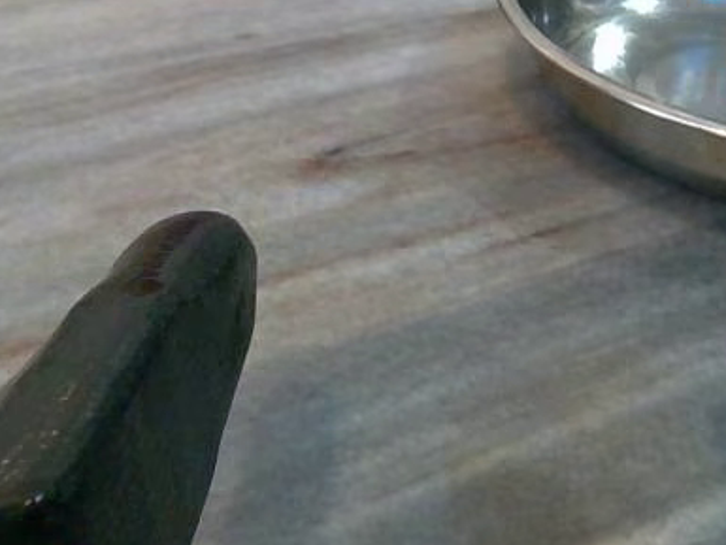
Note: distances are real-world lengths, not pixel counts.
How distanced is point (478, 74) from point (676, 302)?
0.104 metres

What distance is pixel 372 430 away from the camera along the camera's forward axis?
0.134 meters

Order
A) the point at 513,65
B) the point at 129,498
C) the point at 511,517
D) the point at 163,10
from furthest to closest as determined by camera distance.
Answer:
the point at 163,10, the point at 513,65, the point at 511,517, the point at 129,498

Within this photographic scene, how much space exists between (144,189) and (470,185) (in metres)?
0.079

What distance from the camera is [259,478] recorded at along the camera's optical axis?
5.06 inches

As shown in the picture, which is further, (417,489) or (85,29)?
(85,29)

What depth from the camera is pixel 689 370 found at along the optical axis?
0.140 m

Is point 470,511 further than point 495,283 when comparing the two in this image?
No

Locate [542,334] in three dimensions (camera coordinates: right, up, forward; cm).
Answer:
(3.5, -1.2, 14.9)

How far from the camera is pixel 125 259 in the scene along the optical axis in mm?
89

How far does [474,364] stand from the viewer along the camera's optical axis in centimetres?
14.4

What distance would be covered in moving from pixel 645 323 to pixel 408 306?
4.8cm

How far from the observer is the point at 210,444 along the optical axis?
0.089m

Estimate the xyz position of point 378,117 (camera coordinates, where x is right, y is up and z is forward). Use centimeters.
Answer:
(0.4, 4.3, 21.1)

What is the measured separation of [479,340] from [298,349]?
0.113ft

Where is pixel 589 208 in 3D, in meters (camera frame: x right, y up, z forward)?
(0.054, 0.015, 0.177)

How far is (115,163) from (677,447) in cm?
14.8

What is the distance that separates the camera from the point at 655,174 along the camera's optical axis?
0.185 m

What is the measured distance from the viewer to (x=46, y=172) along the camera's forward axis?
198 mm

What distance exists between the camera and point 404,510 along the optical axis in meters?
0.123

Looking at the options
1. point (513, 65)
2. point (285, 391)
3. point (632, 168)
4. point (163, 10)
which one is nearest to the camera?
point (285, 391)

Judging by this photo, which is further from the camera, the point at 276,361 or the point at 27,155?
the point at 27,155

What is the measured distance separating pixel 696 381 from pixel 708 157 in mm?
54
